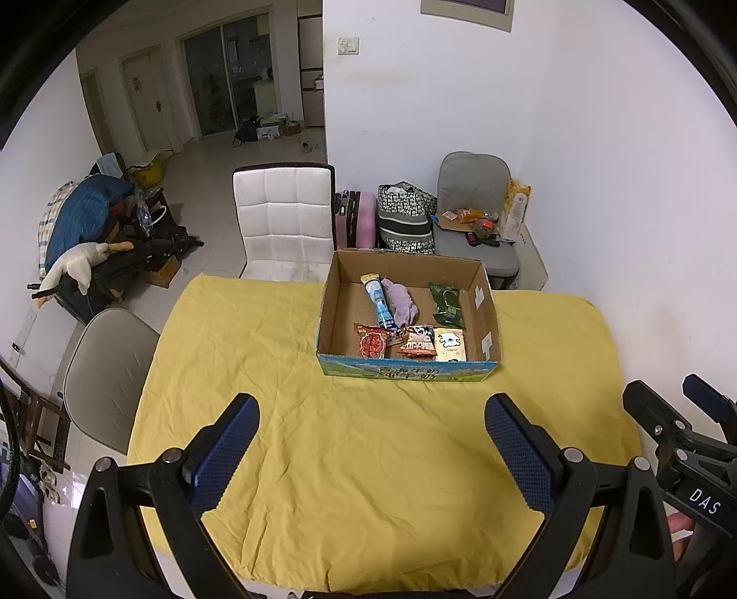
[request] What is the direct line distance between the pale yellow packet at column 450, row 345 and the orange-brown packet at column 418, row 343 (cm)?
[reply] Roughly 6.4 cm in a straight line.
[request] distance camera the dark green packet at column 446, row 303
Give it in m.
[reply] It's about 0.585 m away.
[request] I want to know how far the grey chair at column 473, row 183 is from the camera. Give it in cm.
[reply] The camera is 118.8 cm from the grey chair at column 473, row 183.
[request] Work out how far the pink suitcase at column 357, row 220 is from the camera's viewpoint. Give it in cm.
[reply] The depth is 122.4 cm.
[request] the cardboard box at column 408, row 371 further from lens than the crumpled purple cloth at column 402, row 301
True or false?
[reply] false
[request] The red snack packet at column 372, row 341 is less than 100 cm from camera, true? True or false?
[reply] true
